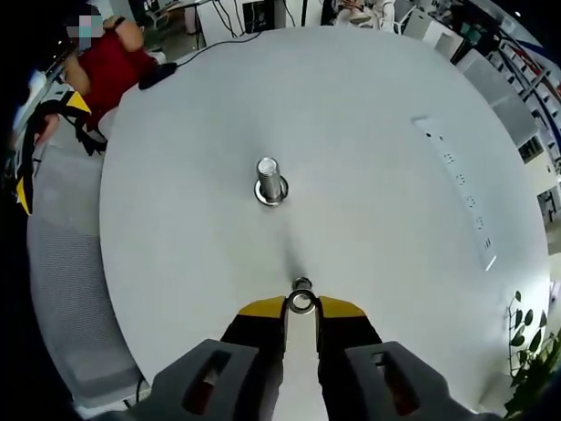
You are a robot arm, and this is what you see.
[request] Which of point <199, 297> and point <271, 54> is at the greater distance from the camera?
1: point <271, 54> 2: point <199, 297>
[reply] 1
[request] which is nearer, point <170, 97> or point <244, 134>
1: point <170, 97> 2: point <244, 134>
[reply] 2
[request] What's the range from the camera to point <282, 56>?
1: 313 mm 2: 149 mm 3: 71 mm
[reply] 1
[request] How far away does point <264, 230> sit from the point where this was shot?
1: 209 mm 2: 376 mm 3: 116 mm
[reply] 1
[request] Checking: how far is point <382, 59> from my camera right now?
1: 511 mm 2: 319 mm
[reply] 2
